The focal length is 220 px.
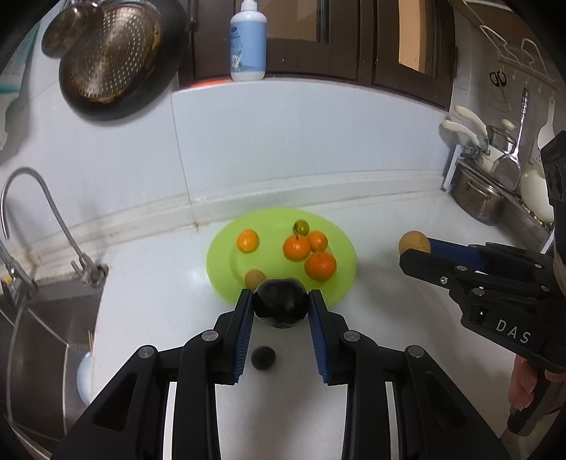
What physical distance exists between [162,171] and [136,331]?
257 millimetres

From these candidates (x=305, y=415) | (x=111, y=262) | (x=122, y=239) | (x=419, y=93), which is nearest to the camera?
(x=305, y=415)

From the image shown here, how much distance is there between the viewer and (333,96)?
316mm

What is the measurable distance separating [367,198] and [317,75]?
0.296 metres

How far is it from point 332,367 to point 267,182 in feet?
1.205

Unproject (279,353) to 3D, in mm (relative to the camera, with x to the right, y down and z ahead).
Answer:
(-1, 126, 219)

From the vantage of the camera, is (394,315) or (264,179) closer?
(394,315)

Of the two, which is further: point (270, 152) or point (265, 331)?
point (270, 152)

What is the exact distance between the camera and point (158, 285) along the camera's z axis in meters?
0.285

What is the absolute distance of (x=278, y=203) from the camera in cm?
41.7

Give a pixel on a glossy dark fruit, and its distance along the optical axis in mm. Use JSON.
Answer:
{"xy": [280, 303], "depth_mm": 105}

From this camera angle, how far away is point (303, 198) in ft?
1.403

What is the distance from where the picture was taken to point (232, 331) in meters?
0.082

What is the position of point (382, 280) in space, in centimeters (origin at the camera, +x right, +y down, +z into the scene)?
(15.2, 6.0, 29.6)

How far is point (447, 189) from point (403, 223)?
32.3 centimetres

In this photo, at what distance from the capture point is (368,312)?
0.841 feet

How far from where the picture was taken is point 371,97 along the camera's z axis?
1.080 ft

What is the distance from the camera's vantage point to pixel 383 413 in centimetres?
4.1
